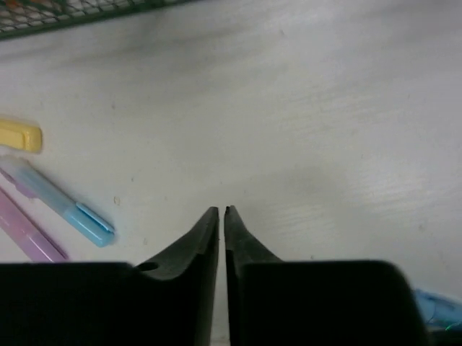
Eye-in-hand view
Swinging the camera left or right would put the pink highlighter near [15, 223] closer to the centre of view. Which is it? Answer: left
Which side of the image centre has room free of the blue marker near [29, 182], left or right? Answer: right
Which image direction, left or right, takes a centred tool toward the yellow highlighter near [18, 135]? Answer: left
